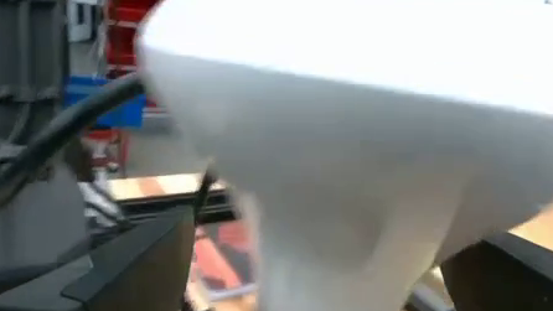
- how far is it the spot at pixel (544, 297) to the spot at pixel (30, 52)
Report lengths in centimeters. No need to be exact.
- Just about 29 cm.
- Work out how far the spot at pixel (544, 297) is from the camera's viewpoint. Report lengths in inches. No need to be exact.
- Depth: 3 in.
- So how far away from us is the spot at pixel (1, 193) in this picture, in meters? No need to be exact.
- 0.17 m from the camera.
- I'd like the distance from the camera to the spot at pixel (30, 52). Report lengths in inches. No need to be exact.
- Roughly 10 in from the viewpoint.
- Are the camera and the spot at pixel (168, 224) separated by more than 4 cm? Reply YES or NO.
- YES
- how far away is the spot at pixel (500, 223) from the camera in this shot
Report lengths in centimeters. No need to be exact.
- Somewhere near 7 cm.
